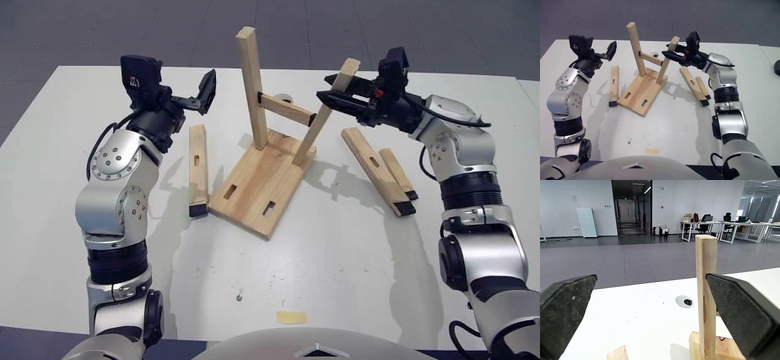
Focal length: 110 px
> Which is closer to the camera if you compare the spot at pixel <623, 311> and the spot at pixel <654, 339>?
spot at pixel <654, 339>
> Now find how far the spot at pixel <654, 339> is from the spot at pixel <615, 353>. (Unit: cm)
8.8
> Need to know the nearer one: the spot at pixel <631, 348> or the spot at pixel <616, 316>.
spot at pixel <631, 348>
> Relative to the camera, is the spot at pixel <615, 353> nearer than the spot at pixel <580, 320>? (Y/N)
N.
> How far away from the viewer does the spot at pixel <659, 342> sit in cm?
26.4
